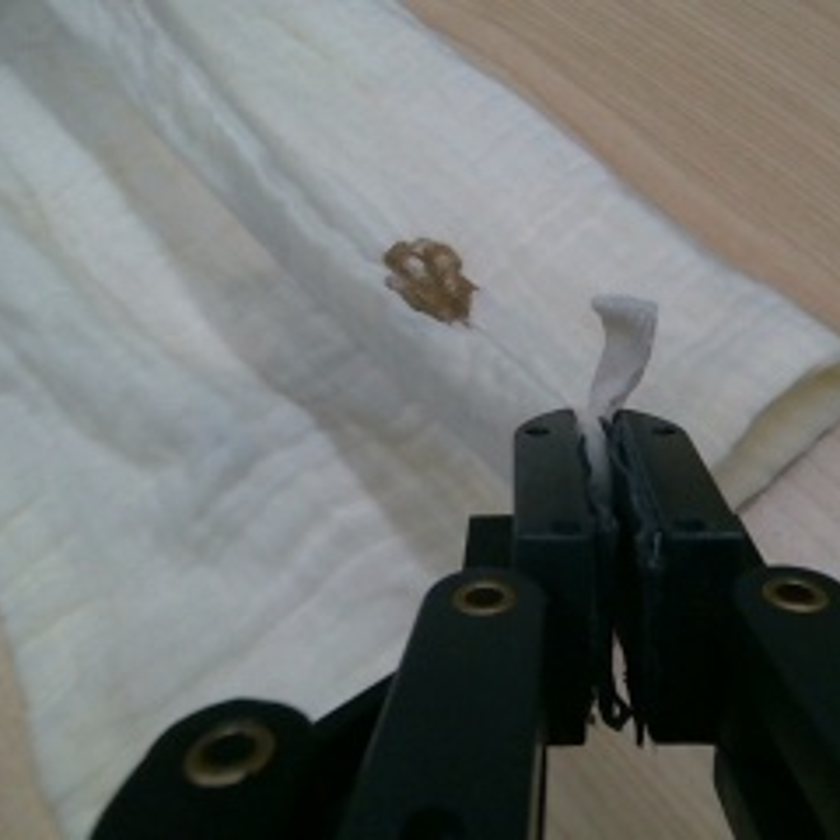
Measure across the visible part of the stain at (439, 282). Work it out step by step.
Physical span ~ 1.8 cm
Edge pixels: (393, 270), (474, 291)
Span in the image = sqrt((474 - 393)**2 + (291 - 270)**2) = 84 px
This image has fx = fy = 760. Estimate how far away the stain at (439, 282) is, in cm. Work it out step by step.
Depth = focal length * physical span / span in the image = 760 * 1.8 / 84 = 16.3 cm
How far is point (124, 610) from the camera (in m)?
0.14
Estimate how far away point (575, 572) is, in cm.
7.4
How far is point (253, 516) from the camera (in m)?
0.15
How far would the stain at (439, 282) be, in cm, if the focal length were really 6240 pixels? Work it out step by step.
Depth = focal length * physical span / span in the image = 6240 * 1.8 / 84 = 133.7 cm
